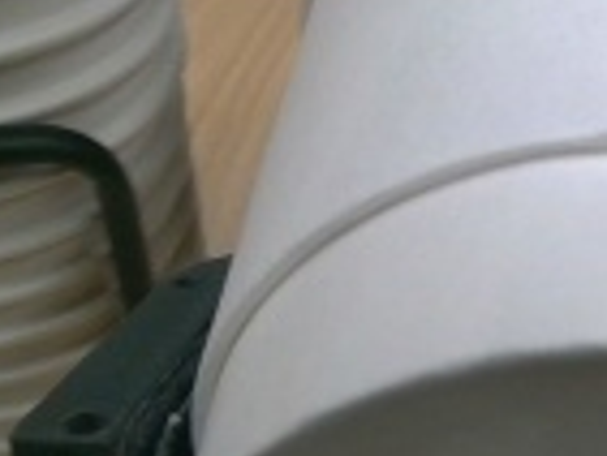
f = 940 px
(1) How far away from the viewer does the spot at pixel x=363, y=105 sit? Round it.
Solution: 7cm
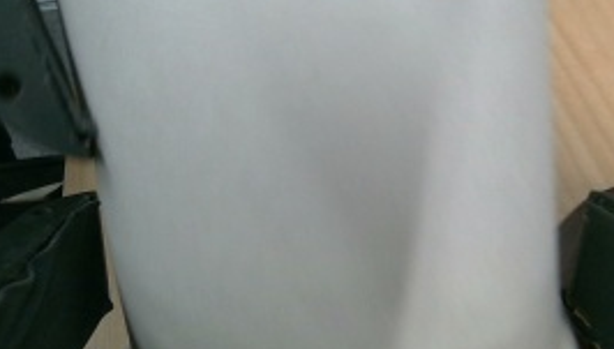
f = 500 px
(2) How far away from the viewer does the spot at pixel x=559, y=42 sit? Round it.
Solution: 26cm
